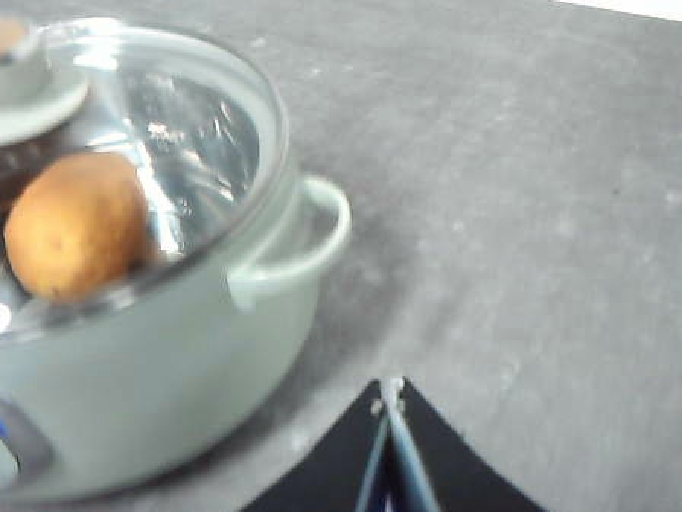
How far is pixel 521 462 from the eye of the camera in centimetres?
34.5

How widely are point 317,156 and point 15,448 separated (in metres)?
0.319

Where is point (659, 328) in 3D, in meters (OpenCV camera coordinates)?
(0.190, 0.043, 0.397)

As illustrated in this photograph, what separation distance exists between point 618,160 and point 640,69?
140 mm

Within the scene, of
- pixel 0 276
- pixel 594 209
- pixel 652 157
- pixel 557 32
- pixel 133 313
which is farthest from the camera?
pixel 557 32

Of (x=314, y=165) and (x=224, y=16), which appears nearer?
(x=314, y=165)

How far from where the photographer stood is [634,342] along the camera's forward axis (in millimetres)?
391

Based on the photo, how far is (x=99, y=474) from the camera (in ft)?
1.030

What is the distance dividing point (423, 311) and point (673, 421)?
0.499ft

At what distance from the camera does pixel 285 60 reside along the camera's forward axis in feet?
2.130

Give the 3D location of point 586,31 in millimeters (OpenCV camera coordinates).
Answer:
(237, -217, 653)

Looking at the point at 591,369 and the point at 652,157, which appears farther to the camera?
the point at 652,157

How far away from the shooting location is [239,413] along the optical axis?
0.340 metres

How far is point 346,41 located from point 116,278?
0.394m

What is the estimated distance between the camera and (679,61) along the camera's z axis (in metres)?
0.603

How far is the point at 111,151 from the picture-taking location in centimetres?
42.1

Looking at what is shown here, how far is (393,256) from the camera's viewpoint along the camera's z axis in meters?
0.457

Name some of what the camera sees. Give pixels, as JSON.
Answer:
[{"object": "pot", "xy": [102, 284]}]
